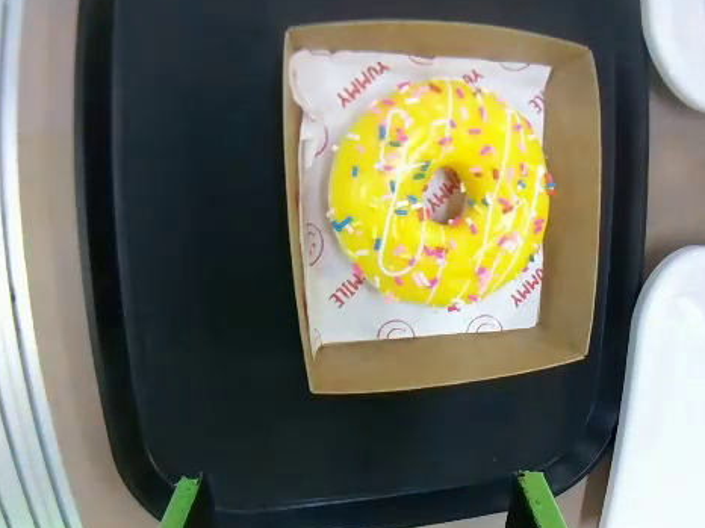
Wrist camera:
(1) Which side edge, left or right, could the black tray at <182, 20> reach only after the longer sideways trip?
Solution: Right.
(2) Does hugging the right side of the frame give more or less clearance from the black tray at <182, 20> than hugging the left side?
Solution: More.
